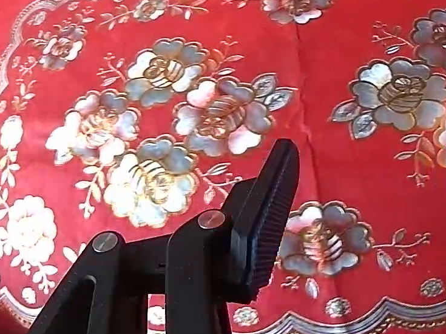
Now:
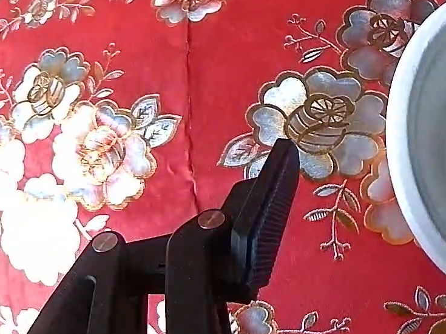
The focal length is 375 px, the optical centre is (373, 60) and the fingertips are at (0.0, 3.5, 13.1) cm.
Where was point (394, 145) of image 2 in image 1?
out of view
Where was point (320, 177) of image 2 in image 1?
[405, 129]
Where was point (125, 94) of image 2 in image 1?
[246, 72]
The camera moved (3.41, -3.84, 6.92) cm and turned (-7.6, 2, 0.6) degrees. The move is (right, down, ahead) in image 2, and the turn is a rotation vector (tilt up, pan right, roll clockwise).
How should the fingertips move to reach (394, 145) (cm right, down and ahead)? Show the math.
Same point in image 1: out of view, so can't triangulate
Estimated depth: about 11.7 cm
Right of the camera = (x - centre x) * depth / focal length = (394 - 373) * 11.7 / 375 = 0.7 cm
Down from the camera = (y - centre y) * depth / focal length = (145 - 60) * 11.7 / 375 = 2.7 cm
Offset = (right, down, depth) - fingertips = (0.7, 2.7, 11.7) - (0.0, 3.5, 13.1) = (0.7, -0.8, -1.4) cm
Would the fingertips close on that exact spot? maybe
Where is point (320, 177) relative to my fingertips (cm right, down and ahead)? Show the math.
Same point in image 1: (405, 129)
Lens distortion: small
With the camera's turn undone = (405, 129) rotated by (7.6, -2, -0.6) degrees = (392, 78)
Disparity in y = 78 - 177 = -99 px
Pixels from centre = 78 - 60 = 18 px
Depth = (focal length * move down - pixels from centre * move ahead) / disparity = (375 * (-3.84) - 18 * 6.92) / (-99) = (-1440 - 124.56) / (-99) = -1564.56 / (-99) = 15.8 cm
Right of the camera: about -2.4 cm
Down from the camera: about 5.1 cm
Offset = (right, down, depth) - fingertips = (-2.4, 5.1, 15.8) - (0.0, 3.5, 13.1) = (-2.4, 1.6, 2.7) cm
Would the fingertips close on that exact spot? no
